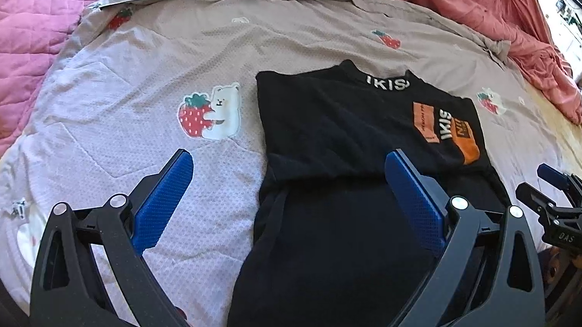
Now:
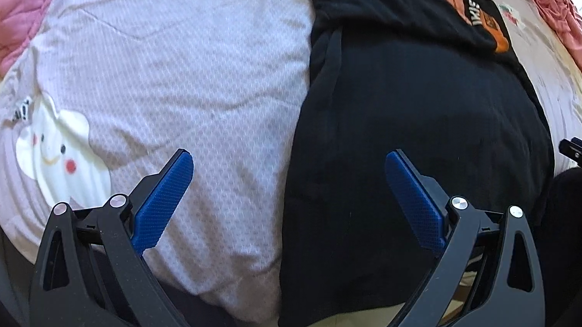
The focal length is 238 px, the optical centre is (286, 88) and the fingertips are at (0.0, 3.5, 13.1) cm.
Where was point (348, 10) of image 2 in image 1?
[295, 170]
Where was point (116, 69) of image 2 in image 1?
[96, 201]
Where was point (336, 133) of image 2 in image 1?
[269, 287]
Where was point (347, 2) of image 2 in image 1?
[297, 159]
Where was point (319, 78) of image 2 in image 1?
[258, 244]
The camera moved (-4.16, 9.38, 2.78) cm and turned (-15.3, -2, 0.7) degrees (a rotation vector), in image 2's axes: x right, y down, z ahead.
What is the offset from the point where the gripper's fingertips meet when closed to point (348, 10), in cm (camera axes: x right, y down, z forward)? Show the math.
Match in image 1: (295, 170)
Lens distortion: too large to triangulate
Estimated depth: about 21.6 cm
Right of the camera: about 5.9 cm
Down from the camera: about -7.5 cm
Offset = (right, down, depth) - fingertips = (5.9, -7.5, 21.6) - (0.0, 3.5, 13.1) = (5.9, -11.0, 8.5) cm
Between the fingers? no
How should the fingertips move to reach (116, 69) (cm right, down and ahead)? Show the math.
Match in image 1: (96, 201)
Lens distortion: too large to triangulate
Estimated depth: about 17.8 cm
Right of the camera: about -15.7 cm
Down from the camera: about -1.8 cm
Offset = (right, down, depth) - fingertips = (-15.7, -1.8, 17.8) - (0.0, 3.5, 13.1) = (-15.7, -5.3, 4.7) cm
Between the fingers? no
